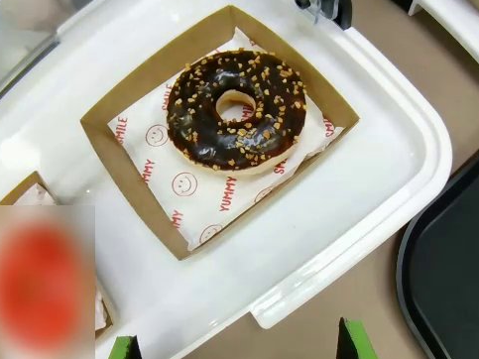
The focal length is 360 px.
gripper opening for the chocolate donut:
88mm
